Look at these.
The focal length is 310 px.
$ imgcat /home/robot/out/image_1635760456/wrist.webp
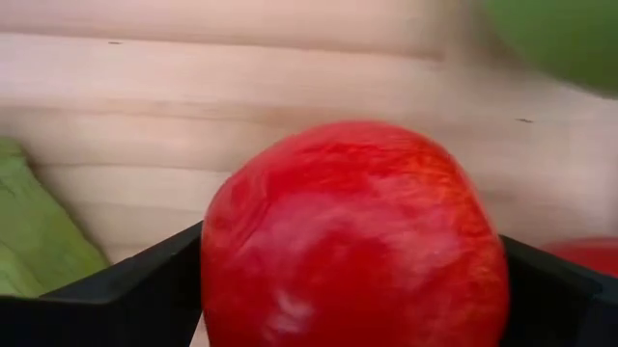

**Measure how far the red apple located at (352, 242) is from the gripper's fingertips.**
The gap between the jaw tips and the red apple located at (352, 242) is about 4.8 cm.

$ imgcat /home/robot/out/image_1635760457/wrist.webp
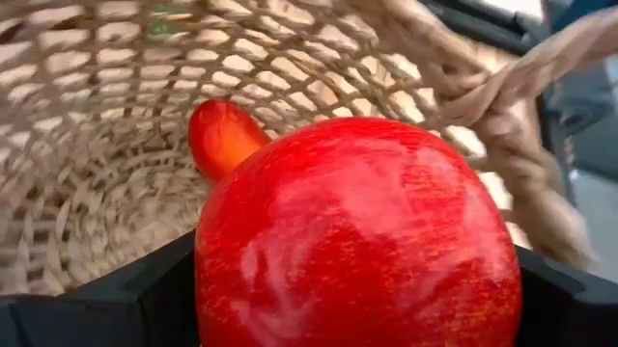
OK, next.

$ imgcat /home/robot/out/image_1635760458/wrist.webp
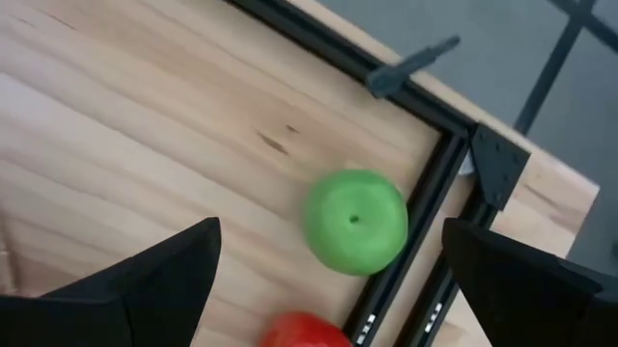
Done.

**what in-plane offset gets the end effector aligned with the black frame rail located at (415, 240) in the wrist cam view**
For the TCP to aim directly at the black frame rail located at (415, 240), the required in-plane correction is 8.7 cm right and 9.6 cm down.

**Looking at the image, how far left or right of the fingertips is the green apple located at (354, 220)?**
For the fingers to line up with the green apple located at (354, 220), the hand should shift 2.3 cm right.

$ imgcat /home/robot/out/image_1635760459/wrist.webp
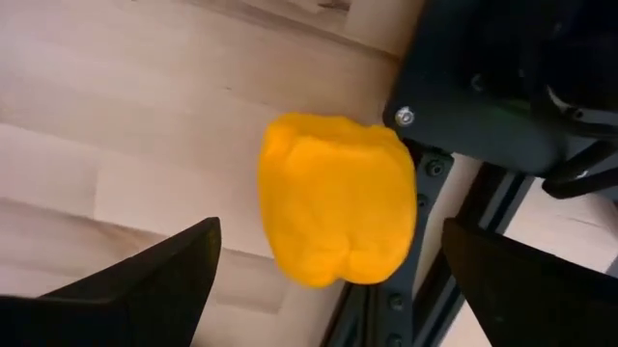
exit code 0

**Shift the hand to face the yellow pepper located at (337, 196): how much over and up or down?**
The end effector points straight at the yellow pepper located at (337, 196) after shifting 0.2 cm right and 0.5 cm up.

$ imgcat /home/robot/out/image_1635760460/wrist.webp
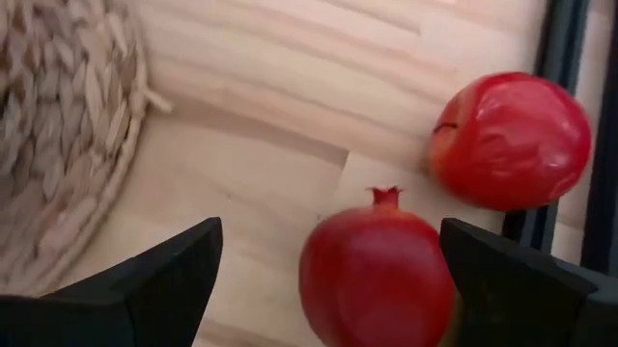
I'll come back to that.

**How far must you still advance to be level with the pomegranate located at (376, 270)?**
Only counting the approach direction, the pomegranate located at (376, 270) is forward of the fingertip plane by 1.8 cm.

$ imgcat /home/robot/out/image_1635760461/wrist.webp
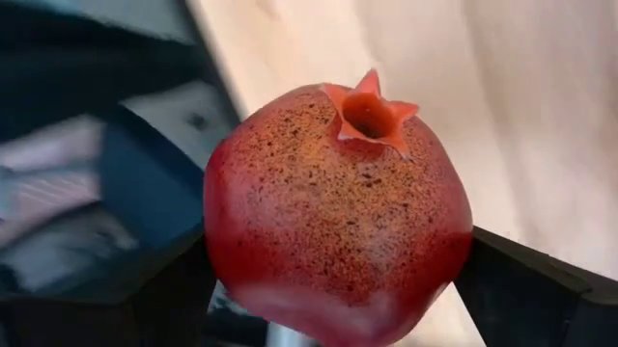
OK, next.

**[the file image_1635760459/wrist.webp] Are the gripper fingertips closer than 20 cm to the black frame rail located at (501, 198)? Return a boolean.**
true

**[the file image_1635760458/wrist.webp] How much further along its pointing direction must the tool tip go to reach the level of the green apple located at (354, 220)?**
The approach-axis offset between the TCP and the green apple located at (354, 220) is 9.6 cm.

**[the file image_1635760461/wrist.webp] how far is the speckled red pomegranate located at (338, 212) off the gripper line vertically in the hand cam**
The tool-frame vertical offset from the gripper line to the speckled red pomegranate located at (338, 212) comes out to 2.4 cm up.

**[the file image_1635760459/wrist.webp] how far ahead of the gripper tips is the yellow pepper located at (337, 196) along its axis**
In the gripper's forward direction, the gap from the tips to the yellow pepper located at (337, 196) measures 1.6 cm.

